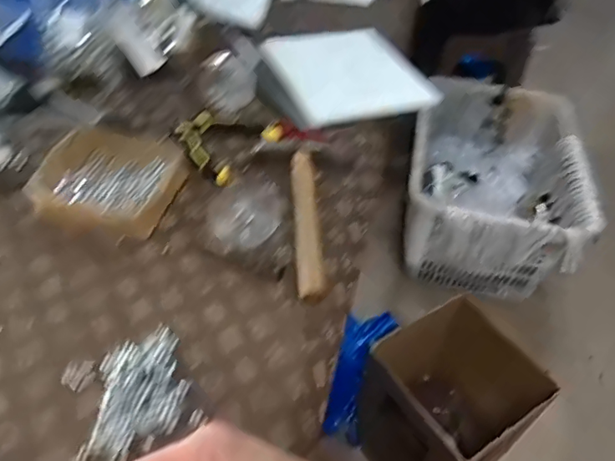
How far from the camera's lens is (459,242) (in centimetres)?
130.9

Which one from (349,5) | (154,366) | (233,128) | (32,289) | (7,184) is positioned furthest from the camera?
(349,5)

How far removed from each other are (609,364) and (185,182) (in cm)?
129.2

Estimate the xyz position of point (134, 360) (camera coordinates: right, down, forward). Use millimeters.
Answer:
(-150, 113, 449)

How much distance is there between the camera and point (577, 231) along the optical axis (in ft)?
3.796

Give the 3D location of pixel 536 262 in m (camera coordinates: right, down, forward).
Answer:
(0.571, 0.080, 1.284)

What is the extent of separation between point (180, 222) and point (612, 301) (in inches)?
56.38

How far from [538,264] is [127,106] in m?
1.039

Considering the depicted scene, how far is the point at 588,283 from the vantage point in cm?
156.9

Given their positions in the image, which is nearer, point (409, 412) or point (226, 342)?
point (226, 342)

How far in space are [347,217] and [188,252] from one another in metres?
0.191

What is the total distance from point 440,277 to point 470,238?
180mm

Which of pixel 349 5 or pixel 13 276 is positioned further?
pixel 349 5

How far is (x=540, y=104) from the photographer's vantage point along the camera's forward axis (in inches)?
63.26

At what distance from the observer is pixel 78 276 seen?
506 millimetres

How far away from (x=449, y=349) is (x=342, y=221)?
0.624 m

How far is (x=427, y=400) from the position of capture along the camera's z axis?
115.8 cm

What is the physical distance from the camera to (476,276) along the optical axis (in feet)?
4.526

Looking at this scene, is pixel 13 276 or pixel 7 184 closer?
pixel 13 276

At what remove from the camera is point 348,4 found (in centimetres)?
102.0

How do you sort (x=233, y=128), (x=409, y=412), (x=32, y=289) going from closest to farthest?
1. (x=32, y=289)
2. (x=233, y=128)
3. (x=409, y=412)

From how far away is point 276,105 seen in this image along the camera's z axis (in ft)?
2.335

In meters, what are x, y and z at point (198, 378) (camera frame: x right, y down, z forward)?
(-0.096, 0.130, 0.452)
